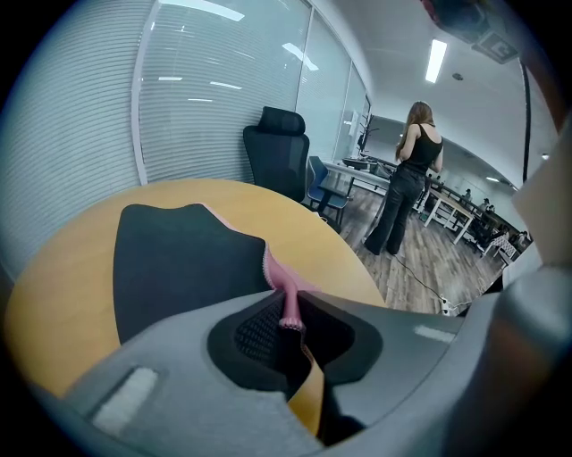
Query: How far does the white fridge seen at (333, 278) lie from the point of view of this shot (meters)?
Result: not visible
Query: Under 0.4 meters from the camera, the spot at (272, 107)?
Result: no
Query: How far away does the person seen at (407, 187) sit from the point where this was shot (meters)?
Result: 1.043
